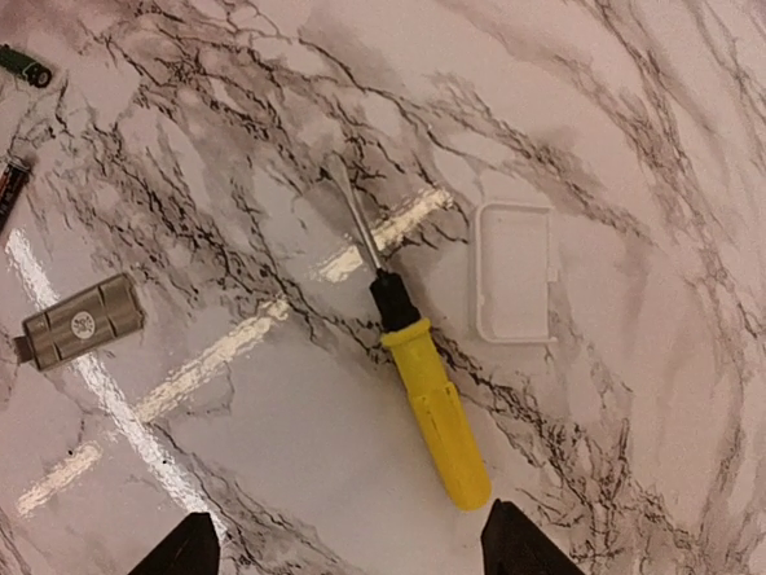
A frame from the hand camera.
Query: Scanning the image from left to right, would you reach the small white plastic lid at (515, 268) after or before the gripper?
Result: after
Query: Which way should the small white plastic lid at (515, 268) slide to get closer to the centre of the photo, left or right?
Result: left
